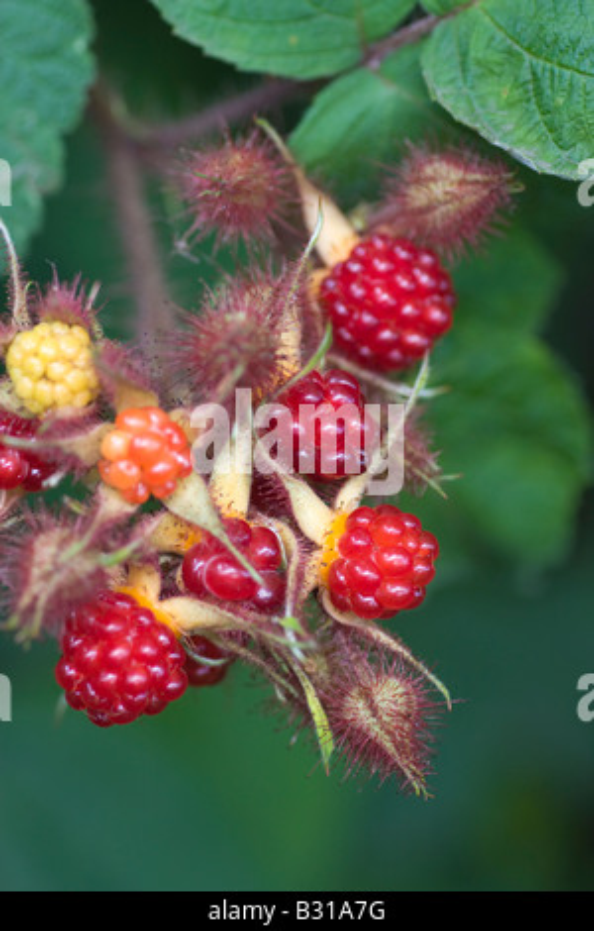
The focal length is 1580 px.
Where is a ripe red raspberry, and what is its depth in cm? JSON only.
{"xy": [389, 302], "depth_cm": 16.3}
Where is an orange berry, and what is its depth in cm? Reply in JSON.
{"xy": [145, 454], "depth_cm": 14.4}
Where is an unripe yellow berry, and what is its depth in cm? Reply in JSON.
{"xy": [52, 367], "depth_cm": 14.6}
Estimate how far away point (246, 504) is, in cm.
14.9
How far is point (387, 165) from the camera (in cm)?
17.8
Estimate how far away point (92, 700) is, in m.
0.144
